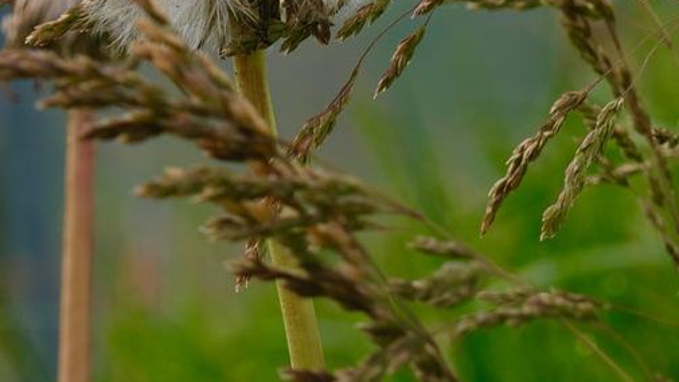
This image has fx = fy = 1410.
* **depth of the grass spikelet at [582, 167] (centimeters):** 14.7
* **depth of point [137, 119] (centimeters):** 12.4
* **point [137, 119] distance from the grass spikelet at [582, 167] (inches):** 2.0
